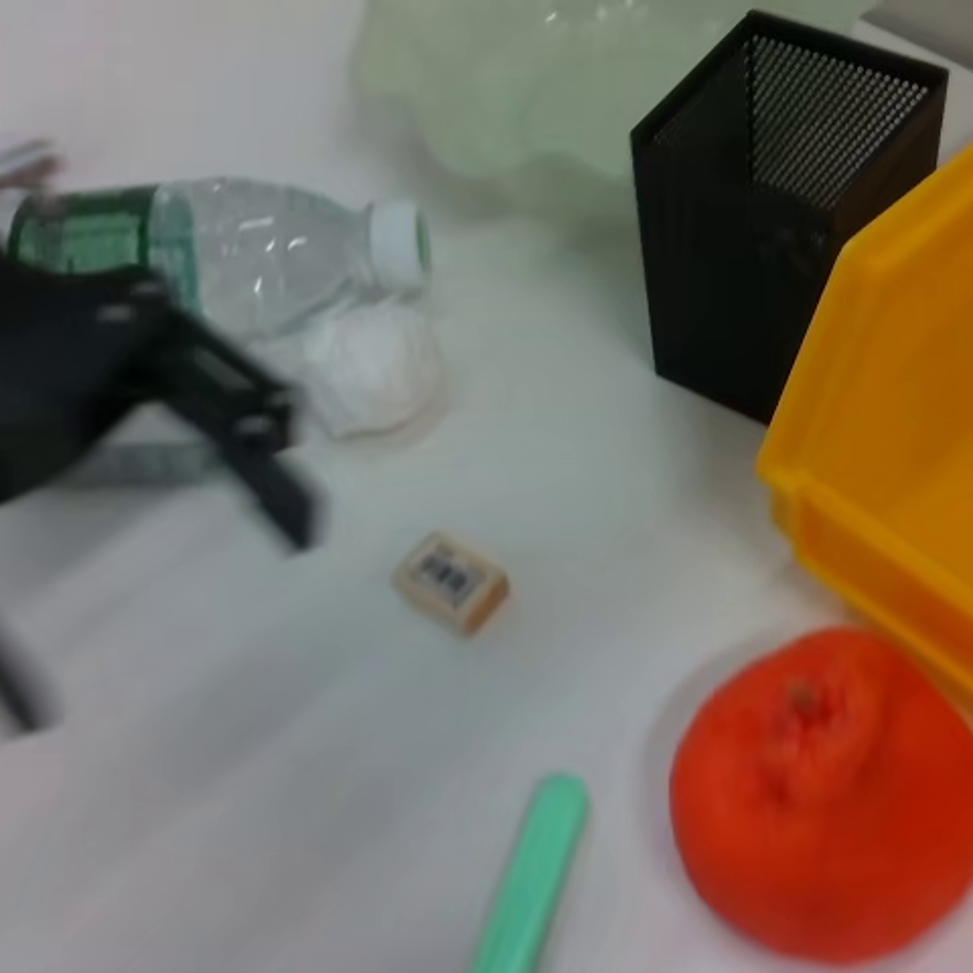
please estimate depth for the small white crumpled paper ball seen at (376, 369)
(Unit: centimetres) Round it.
I'd estimate 43 centimetres.
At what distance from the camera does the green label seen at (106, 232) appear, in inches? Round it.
Approximately 18 inches.
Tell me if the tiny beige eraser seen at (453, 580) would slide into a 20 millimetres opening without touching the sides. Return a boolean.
False
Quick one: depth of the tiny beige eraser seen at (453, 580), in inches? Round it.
Somewhere near 16 inches.
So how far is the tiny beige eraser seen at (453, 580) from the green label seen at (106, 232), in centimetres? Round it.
roughly 19 centimetres
